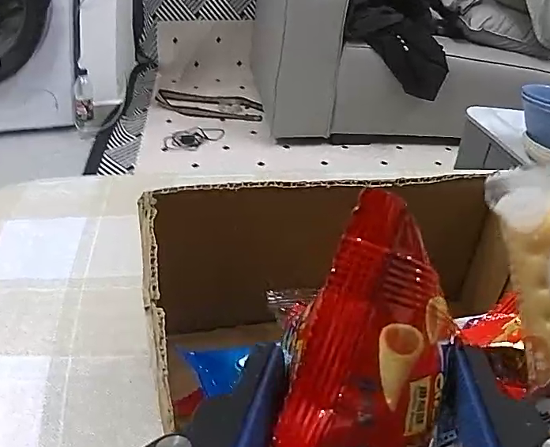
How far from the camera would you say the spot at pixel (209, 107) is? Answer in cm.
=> 191.4cm.
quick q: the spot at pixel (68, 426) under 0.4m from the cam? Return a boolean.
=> True
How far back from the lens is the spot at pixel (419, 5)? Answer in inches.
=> 60.7in.
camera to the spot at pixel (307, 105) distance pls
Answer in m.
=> 1.605m.
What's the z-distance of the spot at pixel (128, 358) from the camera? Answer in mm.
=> 286mm.
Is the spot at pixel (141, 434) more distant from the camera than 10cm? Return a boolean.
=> True
